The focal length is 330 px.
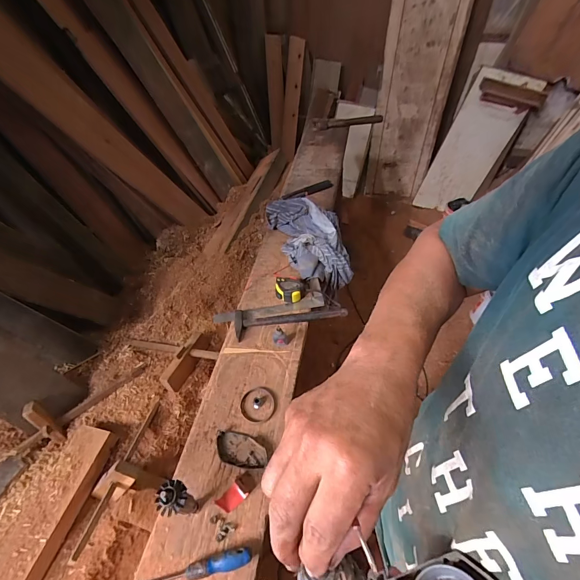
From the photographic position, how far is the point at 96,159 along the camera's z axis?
1.189 meters

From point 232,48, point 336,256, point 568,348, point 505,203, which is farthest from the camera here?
point 232,48

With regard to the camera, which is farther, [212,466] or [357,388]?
[212,466]

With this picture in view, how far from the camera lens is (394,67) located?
6.613 ft

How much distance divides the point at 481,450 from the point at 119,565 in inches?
32.29

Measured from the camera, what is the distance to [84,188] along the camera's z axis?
124.7 cm

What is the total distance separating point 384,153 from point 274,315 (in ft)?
6.150

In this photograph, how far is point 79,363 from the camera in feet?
3.355

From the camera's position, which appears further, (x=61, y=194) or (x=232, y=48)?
(x=232, y=48)

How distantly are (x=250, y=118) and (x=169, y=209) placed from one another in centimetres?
120.7

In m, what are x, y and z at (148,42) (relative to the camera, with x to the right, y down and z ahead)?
(-0.538, -0.940, 1.260)

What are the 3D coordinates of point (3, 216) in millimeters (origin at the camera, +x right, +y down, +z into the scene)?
(-974, -251, 1129)

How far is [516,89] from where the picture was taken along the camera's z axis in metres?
1.876

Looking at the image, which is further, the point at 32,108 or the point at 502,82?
the point at 502,82

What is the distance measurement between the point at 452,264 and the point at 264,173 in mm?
1516

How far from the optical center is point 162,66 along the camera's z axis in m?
1.310

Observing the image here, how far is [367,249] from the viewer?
2102mm

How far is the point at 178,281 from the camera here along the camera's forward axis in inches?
48.47

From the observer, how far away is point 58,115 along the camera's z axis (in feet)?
3.472

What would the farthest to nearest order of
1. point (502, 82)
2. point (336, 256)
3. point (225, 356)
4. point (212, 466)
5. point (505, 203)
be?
1. point (502, 82)
2. point (336, 256)
3. point (225, 356)
4. point (212, 466)
5. point (505, 203)

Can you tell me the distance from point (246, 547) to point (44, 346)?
2.703 ft

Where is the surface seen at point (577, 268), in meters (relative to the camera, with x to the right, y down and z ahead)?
(0.186, -0.014, 0.215)

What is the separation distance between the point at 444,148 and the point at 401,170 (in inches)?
11.66
